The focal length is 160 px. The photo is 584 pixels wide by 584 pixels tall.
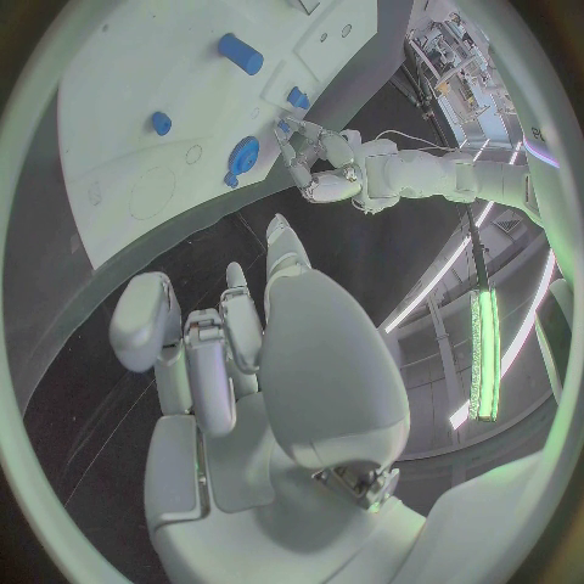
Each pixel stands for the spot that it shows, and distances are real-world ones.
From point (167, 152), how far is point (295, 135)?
31.4 centimetres

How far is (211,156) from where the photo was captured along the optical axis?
185 millimetres

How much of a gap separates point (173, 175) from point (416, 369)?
3.125m

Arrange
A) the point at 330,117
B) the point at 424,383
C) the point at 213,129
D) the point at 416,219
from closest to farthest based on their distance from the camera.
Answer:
the point at 213,129 → the point at 330,117 → the point at 416,219 → the point at 424,383

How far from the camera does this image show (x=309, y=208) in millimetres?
882

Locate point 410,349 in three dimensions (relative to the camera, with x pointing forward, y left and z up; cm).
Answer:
(225.1, -211.6, -80.3)

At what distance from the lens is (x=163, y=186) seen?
0.153m

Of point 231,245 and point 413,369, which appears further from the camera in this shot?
point 413,369

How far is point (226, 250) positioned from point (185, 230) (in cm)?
62.6

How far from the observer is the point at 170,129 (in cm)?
10.5

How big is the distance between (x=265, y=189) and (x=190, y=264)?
0.508 metres

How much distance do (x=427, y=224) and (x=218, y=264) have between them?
1.229m

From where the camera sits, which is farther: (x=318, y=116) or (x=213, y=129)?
(x=318, y=116)

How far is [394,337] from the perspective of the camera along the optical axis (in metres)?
2.425

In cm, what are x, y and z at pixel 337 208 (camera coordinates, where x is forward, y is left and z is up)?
(84.7, -28.8, 36.8)

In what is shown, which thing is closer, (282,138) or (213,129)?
(213,129)

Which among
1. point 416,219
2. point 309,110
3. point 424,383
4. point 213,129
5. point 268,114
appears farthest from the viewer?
point 424,383

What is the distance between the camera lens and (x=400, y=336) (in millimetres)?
2420

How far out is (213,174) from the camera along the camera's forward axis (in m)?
0.221

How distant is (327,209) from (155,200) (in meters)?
0.858

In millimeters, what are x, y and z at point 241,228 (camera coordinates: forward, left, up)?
(965, 275, 311)

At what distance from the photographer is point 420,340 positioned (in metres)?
2.057

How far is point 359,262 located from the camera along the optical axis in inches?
37.17
